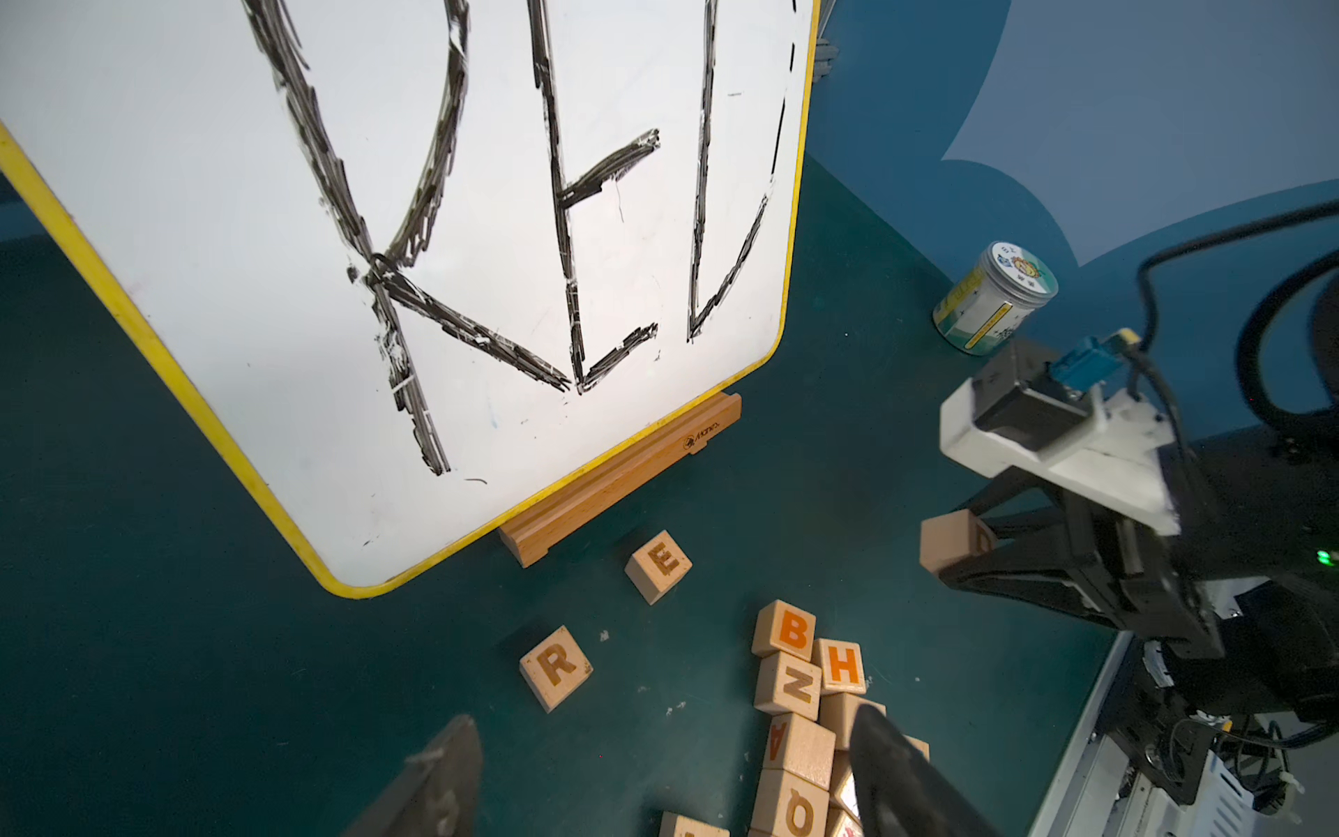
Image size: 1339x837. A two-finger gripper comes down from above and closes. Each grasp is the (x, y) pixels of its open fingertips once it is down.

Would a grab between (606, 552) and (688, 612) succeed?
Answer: Yes

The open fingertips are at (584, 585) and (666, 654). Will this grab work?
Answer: No

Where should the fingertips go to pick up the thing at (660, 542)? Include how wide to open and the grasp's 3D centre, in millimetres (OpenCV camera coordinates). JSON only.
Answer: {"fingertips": [[632, 530], [685, 607]], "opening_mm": 59, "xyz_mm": [-2, 79, 317]}

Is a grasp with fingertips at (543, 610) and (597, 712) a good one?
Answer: Yes

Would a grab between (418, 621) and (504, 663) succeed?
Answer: No

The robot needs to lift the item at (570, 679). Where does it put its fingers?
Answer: [[513, 705], [590, 641]]

